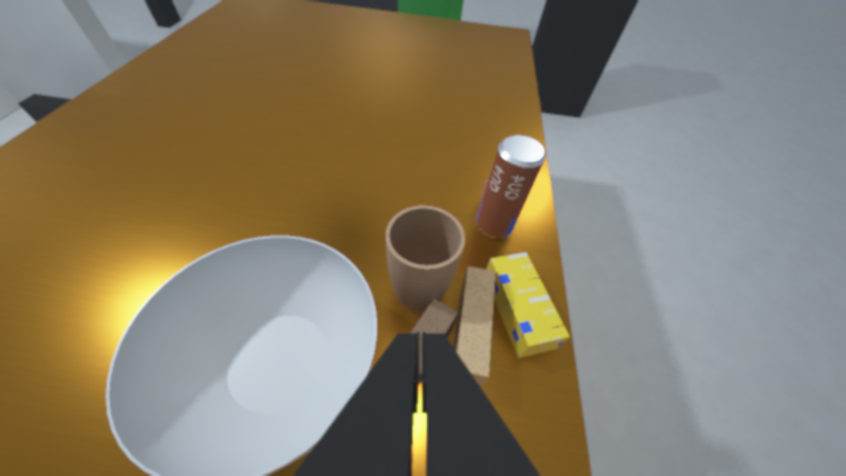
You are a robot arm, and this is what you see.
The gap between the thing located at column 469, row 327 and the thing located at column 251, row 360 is 0.076 m.
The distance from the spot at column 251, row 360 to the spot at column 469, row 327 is 0.223 m.
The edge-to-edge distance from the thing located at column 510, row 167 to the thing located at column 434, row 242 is 0.086 m.
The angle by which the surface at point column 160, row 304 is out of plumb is 8°.
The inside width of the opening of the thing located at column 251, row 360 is 0.202 m.
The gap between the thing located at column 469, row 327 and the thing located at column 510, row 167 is 0.081 m.
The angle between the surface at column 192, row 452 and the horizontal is 54°.
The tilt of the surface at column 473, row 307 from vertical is 90°.
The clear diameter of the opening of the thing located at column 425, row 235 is 0.069 m.
